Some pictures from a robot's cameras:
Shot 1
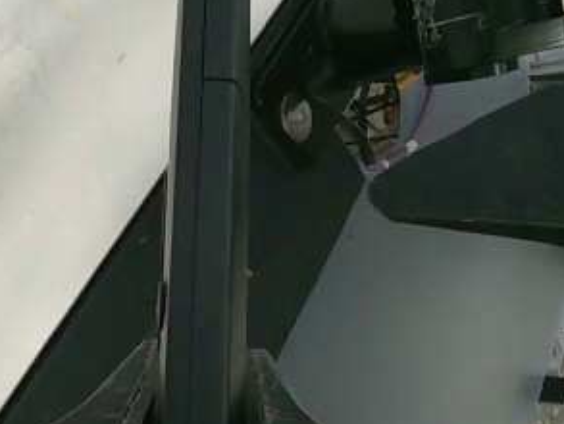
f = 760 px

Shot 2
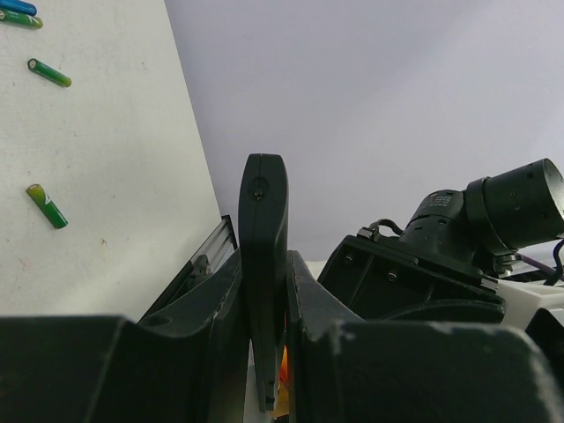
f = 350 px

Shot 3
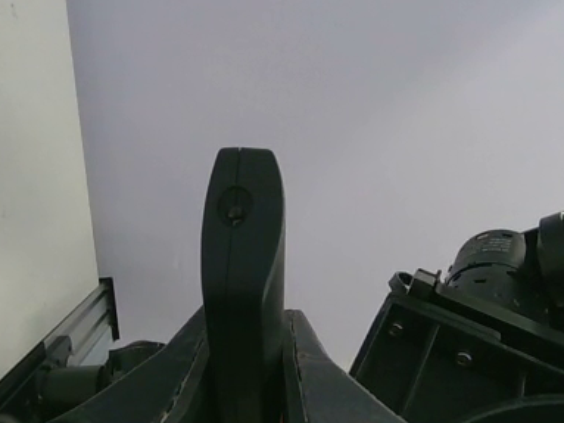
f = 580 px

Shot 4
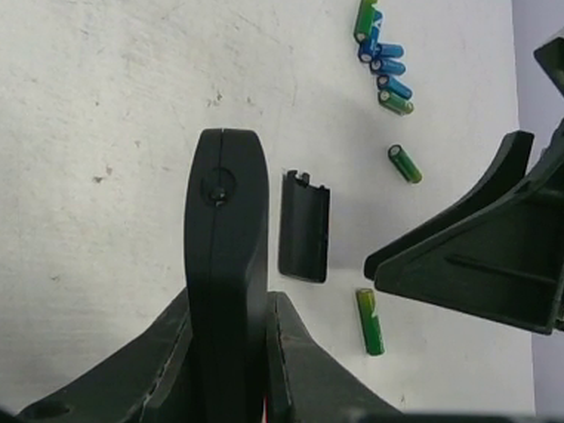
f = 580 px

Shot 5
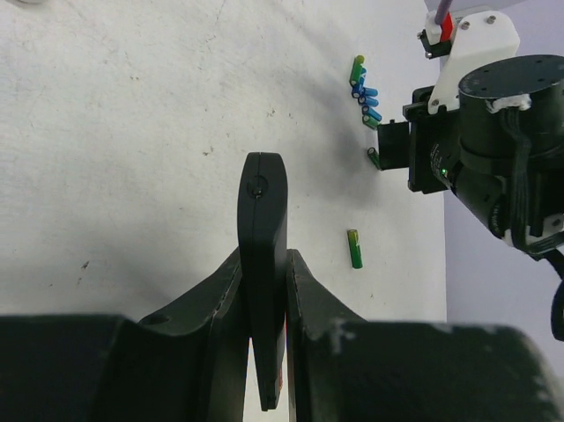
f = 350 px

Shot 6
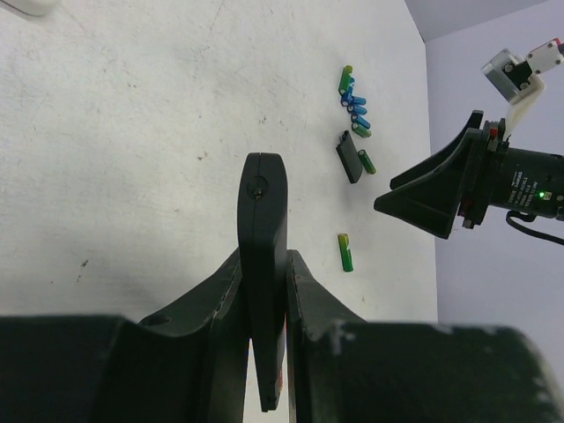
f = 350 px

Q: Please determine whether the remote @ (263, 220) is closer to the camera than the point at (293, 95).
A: Yes.
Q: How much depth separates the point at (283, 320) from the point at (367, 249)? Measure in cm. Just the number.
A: 33.3
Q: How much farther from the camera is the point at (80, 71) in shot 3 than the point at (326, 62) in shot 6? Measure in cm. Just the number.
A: 38.2
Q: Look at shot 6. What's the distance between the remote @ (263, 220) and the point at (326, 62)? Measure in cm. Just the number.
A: 35.7
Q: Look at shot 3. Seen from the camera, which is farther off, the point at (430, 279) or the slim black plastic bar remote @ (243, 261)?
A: point at (430, 279)
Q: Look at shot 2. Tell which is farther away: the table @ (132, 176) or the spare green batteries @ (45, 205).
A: table
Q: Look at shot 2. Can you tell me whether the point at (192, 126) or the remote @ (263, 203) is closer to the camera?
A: remote @ (263, 203)
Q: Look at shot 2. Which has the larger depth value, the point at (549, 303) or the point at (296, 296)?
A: point at (549, 303)
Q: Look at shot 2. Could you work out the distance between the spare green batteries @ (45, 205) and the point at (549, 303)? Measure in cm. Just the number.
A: 38.1
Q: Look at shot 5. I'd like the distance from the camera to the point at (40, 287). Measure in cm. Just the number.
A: 14.4
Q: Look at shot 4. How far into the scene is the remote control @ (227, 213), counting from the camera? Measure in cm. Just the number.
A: 9.1
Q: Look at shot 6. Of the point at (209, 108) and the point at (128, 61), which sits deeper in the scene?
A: point at (209, 108)
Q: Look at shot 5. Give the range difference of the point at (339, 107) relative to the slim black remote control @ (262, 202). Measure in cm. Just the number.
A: 28.5
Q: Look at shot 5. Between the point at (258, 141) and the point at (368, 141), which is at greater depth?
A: point at (368, 141)
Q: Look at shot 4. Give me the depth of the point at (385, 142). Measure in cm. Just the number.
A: 43.3
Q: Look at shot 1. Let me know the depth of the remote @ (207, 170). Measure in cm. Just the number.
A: 11.4
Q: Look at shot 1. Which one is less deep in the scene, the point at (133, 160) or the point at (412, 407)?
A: point at (133, 160)
